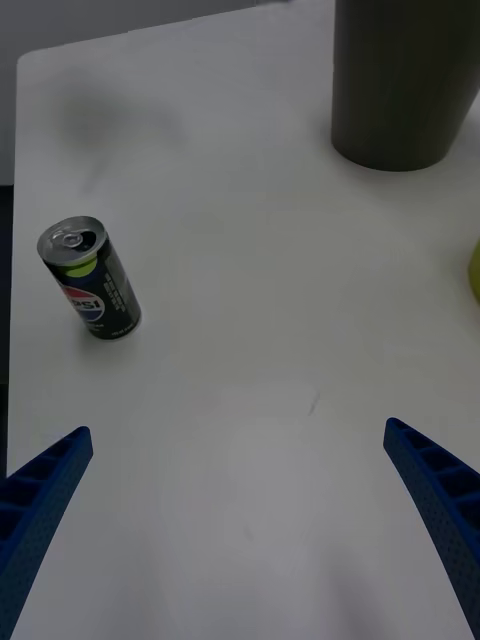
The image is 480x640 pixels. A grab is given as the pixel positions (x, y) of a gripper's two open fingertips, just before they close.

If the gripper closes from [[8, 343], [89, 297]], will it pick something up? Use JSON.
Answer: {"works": false, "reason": "finger_hits_object"}

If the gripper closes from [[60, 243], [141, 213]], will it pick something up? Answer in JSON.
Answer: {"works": false, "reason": "slips"}

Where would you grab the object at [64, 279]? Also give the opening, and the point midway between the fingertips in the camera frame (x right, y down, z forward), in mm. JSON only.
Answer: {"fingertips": [[40, 286], [129, 250]], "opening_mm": 74, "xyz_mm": [-120, -44, 315]}

